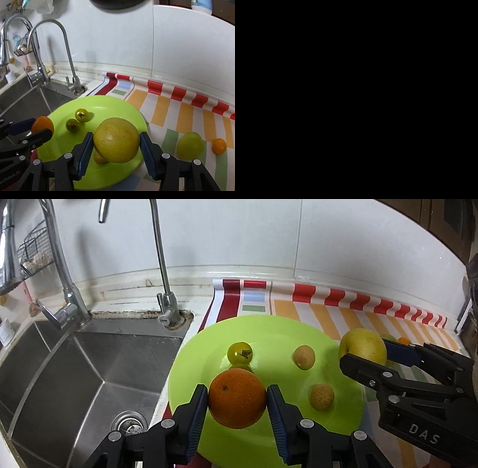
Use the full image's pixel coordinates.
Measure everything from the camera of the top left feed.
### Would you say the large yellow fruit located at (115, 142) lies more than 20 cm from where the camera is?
no

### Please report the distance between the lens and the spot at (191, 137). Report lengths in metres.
0.139 m

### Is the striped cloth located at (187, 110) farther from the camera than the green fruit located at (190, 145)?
yes

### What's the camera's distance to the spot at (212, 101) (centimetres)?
21.6 cm

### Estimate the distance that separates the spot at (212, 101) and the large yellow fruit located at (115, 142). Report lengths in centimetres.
28.3 cm

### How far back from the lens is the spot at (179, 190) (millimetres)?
103 mm

